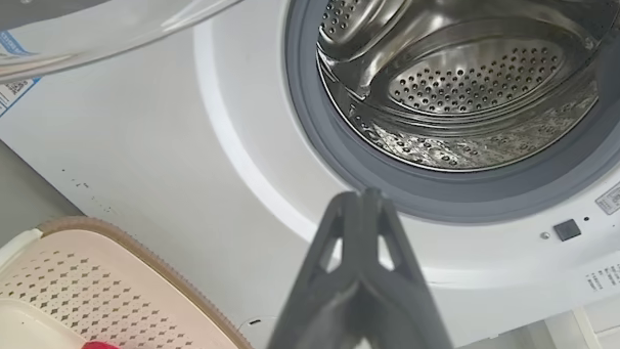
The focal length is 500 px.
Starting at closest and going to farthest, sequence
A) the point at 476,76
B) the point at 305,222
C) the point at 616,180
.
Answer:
the point at 616,180 → the point at 305,222 → the point at 476,76

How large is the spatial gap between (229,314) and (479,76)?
21.41 inches

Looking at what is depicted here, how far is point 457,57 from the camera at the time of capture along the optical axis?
816 mm

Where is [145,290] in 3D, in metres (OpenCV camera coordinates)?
(-0.166, 0.118, 0.534)

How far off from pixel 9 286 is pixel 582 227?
0.577 m

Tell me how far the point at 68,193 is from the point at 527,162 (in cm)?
51.7

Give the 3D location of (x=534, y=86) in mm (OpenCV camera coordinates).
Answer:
(370, -146, 802)

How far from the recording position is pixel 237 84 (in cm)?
49.9

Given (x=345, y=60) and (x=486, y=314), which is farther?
(x=345, y=60)

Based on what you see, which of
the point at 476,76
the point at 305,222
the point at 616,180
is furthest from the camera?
the point at 476,76

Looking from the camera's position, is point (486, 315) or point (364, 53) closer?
point (486, 315)

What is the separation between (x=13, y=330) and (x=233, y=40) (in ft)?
1.184

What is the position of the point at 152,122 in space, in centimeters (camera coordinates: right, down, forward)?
(-15.6, -5.2, 52.4)

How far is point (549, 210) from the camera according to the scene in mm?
503

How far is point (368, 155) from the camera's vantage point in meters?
0.535

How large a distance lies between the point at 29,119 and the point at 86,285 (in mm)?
185

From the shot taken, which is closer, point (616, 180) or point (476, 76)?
point (616, 180)

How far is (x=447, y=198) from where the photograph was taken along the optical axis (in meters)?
0.532

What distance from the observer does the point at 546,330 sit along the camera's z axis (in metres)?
1.916

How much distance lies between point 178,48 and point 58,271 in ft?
0.816

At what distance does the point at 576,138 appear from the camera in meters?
0.478

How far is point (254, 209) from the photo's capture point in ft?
1.832

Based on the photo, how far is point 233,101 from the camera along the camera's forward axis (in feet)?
1.673
